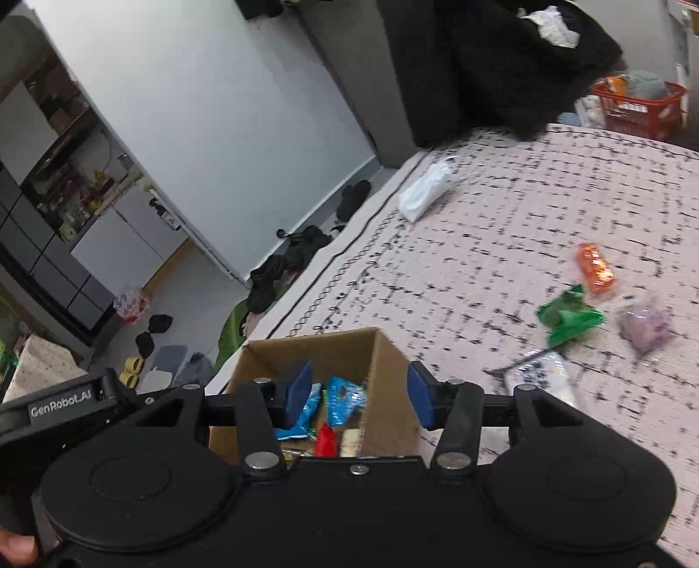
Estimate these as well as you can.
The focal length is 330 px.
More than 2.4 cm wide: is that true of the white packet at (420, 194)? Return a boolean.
True
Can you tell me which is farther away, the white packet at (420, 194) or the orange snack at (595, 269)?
white packet
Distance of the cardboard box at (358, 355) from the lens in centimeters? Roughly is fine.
27
